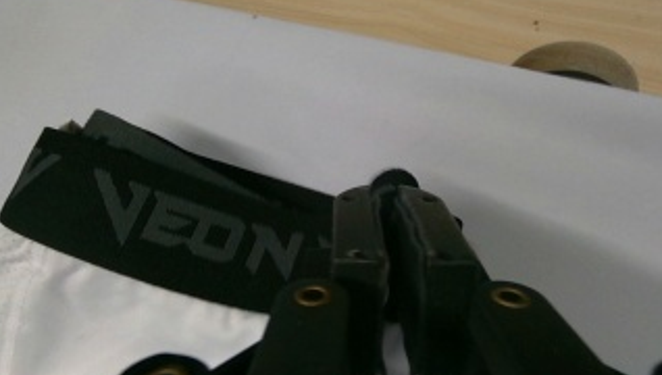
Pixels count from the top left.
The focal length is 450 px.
Query: Guess how far the surface at column 529, row 315 is from the lens.
Result: 6.3 centimetres.
Query: Could you estimate how far the surface at column 221, row 296 is from the camera?
Result: 14.0 centimetres.
Query: What's farther from the viewpoint: the surface at column 388, row 73 or the surface at column 194, row 65?
Result: The surface at column 194, row 65.
Query: How much further from the lens than the surface at column 319, row 290 is the surface at column 48, row 121?
Result: 17.5 centimetres.
